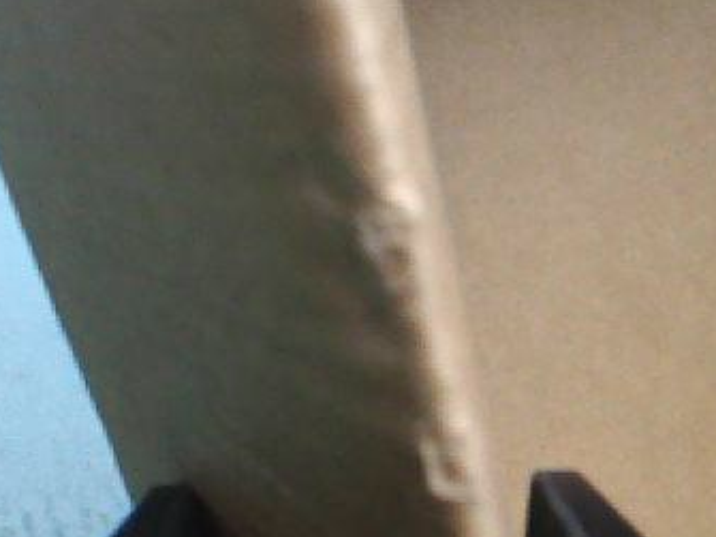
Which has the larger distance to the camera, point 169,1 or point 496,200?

Point 496,200 is deeper.

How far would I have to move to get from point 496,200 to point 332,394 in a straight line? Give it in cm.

About 10.3 cm, straight-line.

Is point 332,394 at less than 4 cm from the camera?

no

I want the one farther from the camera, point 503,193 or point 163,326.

Point 503,193 is farther.

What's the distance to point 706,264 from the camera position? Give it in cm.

21.8 cm.

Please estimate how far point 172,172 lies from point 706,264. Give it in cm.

I get 15.2 cm.

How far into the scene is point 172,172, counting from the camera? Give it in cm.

The depth is 9.5 cm.

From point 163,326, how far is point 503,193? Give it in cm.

I get 8.9 cm.

